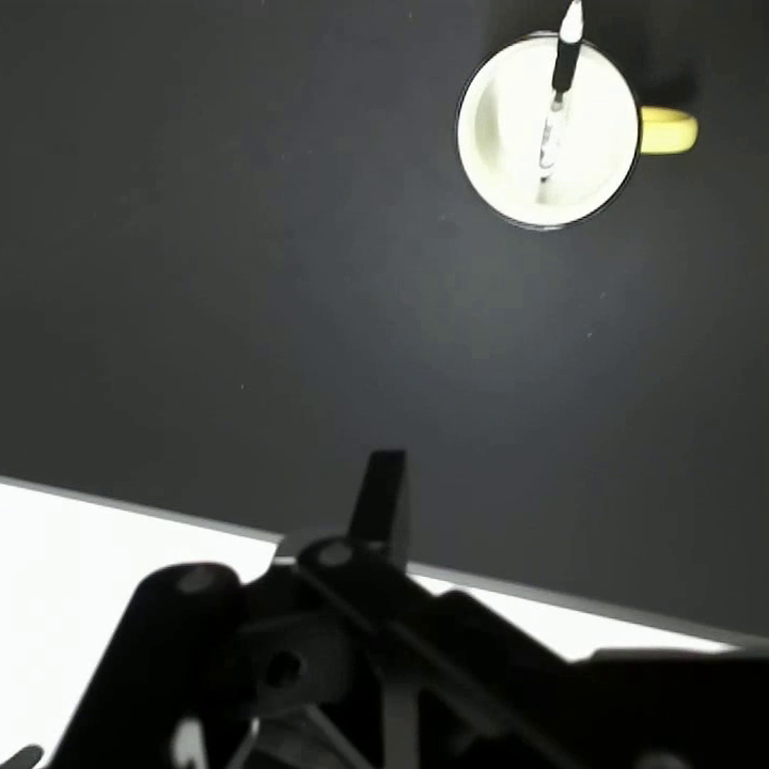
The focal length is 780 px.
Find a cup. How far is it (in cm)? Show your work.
Location: (616, 129)
Opposite edges: (510, 44), (614, 197)
Apparent span = √((614 - 510)² + (197 - 44)²) = 185 px
Physical span ≈ 9.1 cm
Distance = focal length · physical span / apparent span = 780 · 9.1 / 185 = 38.4 cm
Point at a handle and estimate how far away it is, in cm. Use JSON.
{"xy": [669, 124], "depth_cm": 40.2}
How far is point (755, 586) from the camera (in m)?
0.612
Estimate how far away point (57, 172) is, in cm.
52.6
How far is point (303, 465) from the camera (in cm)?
60.8
